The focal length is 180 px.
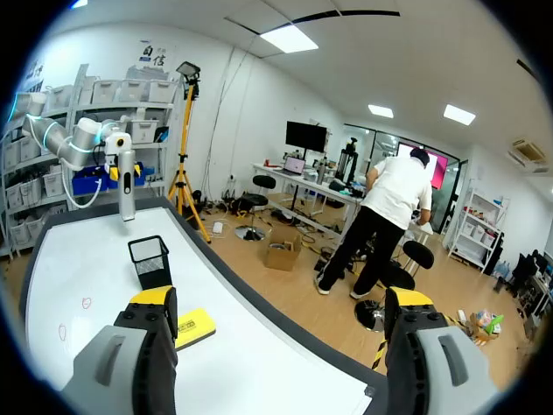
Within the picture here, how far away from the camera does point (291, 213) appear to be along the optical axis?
2625 millimetres

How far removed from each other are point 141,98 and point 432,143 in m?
6.67

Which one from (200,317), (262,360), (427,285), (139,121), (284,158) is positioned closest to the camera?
(262,360)

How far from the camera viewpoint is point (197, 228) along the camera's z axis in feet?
6.43

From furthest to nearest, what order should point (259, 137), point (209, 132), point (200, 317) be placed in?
1. point (259, 137)
2. point (209, 132)
3. point (200, 317)

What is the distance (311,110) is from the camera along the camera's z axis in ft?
13.13

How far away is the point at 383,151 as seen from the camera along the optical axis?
4804 millimetres

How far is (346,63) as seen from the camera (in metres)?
2.18

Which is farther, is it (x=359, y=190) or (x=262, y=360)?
(x=359, y=190)

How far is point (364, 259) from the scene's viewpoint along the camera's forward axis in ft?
6.84

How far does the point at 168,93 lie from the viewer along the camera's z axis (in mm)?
1347

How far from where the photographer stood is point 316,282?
1566 mm

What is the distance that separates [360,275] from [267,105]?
3103 millimetres

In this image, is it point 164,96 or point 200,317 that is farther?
point 164,96

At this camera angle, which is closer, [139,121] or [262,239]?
[139,121]

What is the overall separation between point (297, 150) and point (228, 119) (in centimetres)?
159.2

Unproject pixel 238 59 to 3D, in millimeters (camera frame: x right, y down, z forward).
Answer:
(-637, -2421, 2248)

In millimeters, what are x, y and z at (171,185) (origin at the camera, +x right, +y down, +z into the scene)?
(-1329, -287, 2069)

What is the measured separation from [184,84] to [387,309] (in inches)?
101.14

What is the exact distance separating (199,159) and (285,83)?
233.5 cm

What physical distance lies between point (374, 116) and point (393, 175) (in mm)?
4440

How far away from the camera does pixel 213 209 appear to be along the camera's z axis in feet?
8.90

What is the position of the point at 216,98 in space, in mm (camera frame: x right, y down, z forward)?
(-904, -1631, 2316)
